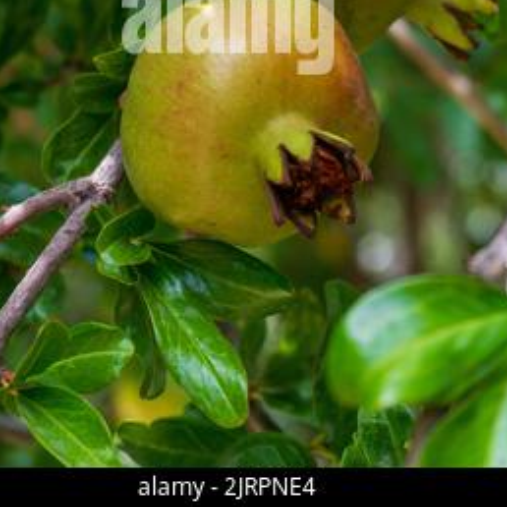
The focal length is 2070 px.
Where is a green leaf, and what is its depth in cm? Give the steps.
Pixel: (195, 348)
Edges: (146, 264), (240, 423)
Size in pixels = √((240 - 146)² + (423 - 264)²) = 185 px
Real size ≈ 5.8 cm
Distance from the camera = focal length × real size / size in pixels = 2070 × 5.8 / 185 = 64.9 cm
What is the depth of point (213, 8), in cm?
64.7
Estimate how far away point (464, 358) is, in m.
0.55
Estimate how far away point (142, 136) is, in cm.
64.7
